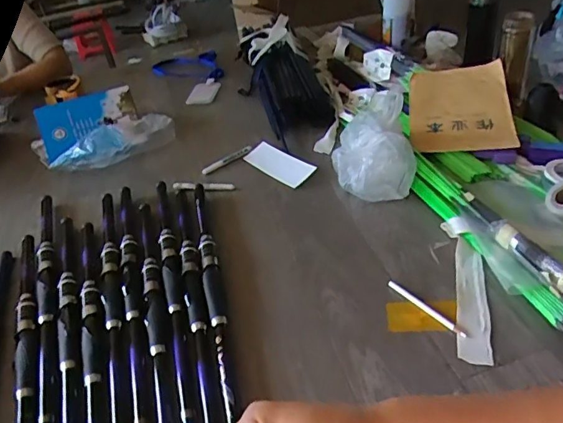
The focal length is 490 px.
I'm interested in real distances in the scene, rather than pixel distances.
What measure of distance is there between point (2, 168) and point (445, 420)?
1109 millimetres

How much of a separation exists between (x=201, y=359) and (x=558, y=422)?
417mm

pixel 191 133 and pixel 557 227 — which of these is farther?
pixel 191 133

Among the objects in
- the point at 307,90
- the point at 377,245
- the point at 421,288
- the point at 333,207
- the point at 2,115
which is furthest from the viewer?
the point at 2,115

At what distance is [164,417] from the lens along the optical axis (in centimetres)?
56.5

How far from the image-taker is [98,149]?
0.999 m

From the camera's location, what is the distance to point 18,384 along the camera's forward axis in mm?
623

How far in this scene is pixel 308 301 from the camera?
2.288 feet

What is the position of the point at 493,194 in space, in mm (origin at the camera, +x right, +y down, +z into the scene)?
(330, -26, 766)

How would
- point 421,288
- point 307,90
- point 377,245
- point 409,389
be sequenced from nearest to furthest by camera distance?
point 409,389 → point 421,288 → point 377,245 → point 307,90

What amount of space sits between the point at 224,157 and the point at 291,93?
0.222 meters

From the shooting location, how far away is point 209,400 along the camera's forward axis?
0.569 meters

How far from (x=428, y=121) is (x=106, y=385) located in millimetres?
723

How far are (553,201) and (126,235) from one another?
0.669 meters

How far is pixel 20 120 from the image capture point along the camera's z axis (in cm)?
131.6

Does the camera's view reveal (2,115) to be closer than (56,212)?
No

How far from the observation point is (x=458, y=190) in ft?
2.562

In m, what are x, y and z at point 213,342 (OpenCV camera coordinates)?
(-0.087, 0.168, 0.630)

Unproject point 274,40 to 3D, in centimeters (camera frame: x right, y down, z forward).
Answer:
(-1.8, -45.6, 132.3)

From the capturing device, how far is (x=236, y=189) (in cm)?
93.9

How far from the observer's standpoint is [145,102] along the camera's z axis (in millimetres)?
1262

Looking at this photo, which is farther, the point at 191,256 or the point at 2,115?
the point at 2,115

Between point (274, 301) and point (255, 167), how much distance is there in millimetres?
386
